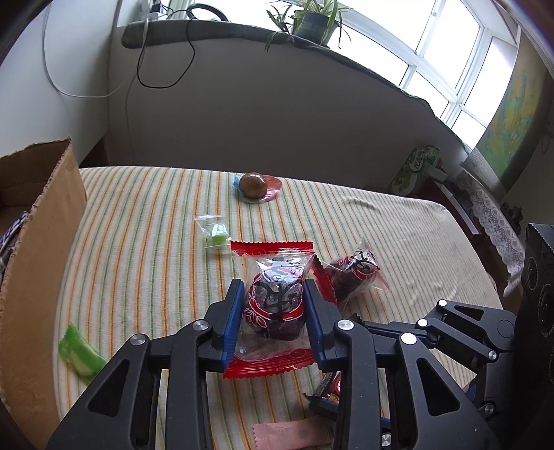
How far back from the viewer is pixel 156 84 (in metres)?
0.39

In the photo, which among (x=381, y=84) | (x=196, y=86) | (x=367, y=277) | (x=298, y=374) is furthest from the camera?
(x=381, y=84)

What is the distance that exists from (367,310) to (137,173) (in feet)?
0.82

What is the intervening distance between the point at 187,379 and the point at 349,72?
26.96 inches

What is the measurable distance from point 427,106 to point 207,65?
0.77 meters

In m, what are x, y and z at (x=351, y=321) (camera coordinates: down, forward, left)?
(0.038, 0.079, -0.033)

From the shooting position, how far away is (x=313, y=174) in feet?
2.40

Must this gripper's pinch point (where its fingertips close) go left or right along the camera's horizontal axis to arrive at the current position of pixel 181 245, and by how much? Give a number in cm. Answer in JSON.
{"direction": "left", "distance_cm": 6.8}

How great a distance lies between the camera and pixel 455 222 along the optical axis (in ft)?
1.12

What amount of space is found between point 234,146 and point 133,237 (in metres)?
0.51

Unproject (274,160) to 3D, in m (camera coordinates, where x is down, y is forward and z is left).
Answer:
(-0.220, 0.652, -0.005)

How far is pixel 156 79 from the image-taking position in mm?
375

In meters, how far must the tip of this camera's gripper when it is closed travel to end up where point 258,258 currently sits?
0.02

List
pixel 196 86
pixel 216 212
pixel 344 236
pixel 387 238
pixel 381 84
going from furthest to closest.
pixel 381 84, pixel 196 86, pixel 387 238, pixel 344 236, pixel 216 212

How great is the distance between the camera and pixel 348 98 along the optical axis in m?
0.52

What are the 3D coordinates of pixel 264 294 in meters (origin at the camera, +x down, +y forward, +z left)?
(0.033, 0.108, 0.004)

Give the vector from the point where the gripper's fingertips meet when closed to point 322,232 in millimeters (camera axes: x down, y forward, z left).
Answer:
(-32, 69, -47)

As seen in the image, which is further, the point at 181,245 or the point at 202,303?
the point at 181,245

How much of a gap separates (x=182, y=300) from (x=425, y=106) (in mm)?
917

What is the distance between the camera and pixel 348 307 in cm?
15.3

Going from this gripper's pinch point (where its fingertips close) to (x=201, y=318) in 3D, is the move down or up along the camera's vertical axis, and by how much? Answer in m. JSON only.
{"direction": "down", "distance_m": 0.020}

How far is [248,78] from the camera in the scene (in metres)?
0.44

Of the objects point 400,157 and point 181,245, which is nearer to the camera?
point 181,245

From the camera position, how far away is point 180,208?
169mm

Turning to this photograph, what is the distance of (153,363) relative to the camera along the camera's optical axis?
61 mm

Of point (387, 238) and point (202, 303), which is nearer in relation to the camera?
point (202, 303)

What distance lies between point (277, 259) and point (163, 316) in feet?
0.26
